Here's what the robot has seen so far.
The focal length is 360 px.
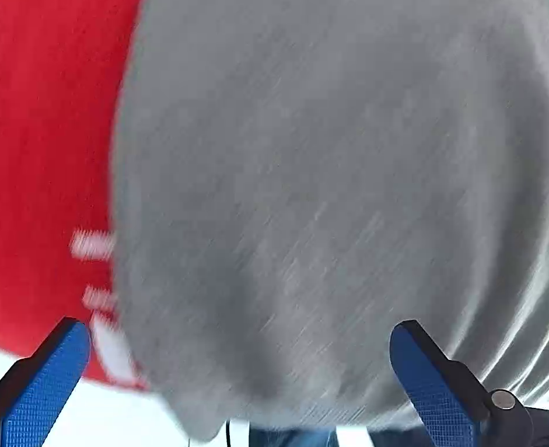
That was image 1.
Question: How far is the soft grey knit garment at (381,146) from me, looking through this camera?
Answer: Looks like 14.9cm.

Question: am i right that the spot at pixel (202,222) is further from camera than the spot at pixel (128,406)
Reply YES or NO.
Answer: NO

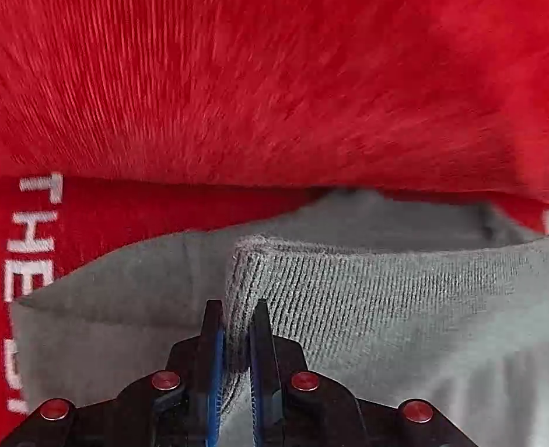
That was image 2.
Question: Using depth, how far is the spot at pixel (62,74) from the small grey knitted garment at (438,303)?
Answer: Just about 18.5cm.

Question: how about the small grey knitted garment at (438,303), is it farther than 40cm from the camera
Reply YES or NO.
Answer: NO

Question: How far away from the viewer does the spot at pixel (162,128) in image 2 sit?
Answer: The camera is 13.9cm from the spot at pixel (162,128) in image 2.

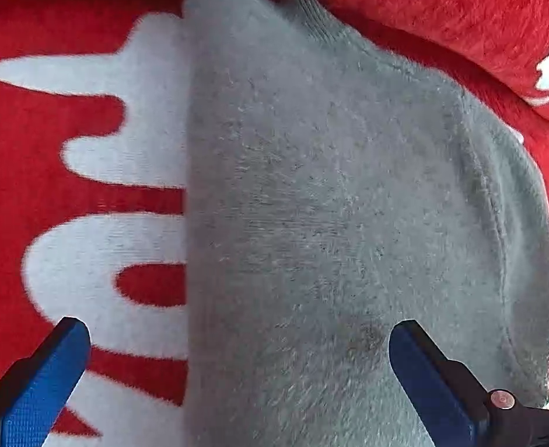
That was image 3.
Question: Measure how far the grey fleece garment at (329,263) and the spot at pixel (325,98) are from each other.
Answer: Best guess: 6.7cm.

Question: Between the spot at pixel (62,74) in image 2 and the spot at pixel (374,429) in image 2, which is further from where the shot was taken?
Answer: That's the spot at pixel (62,74) in image 2.

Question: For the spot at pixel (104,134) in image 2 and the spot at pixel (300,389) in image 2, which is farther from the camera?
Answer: The spot at pixel (104,134) in image 2 sits farther back.

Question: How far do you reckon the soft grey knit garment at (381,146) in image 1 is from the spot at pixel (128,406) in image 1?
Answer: About 87.1cm apart.

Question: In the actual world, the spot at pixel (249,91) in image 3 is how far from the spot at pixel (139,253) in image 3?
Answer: About 7.8cm apart.

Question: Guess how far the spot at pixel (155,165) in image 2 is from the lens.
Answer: It's roughly 16.5cm from the lens.

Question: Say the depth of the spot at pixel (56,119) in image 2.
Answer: About 12.5cm.

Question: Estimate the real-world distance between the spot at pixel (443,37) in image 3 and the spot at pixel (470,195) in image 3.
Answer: Looks like 8.7cm.

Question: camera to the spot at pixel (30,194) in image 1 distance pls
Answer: It's roughly 15.4cm from the lens.

